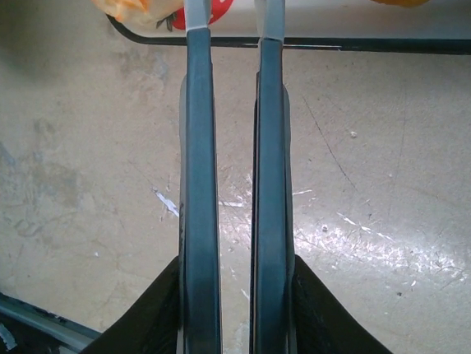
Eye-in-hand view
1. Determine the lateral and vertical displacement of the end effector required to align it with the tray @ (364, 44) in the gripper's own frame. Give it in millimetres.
Right by 60 millimetres, then up by 52 millimetres.
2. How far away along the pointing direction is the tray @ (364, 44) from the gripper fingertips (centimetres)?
9.2 centimetres.
